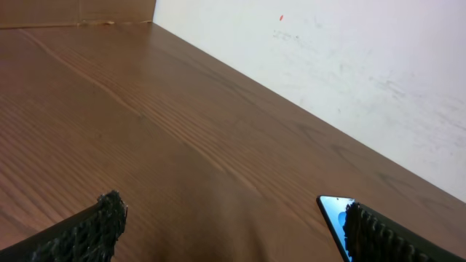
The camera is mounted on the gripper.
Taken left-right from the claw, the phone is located 14.5 cm right.
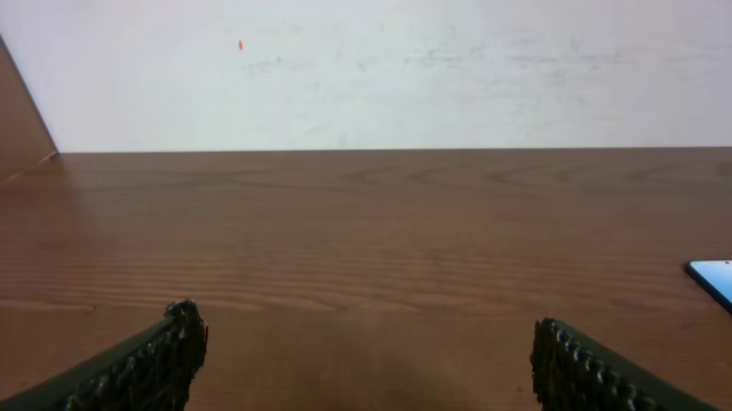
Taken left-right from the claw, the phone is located 31.8 cm right.
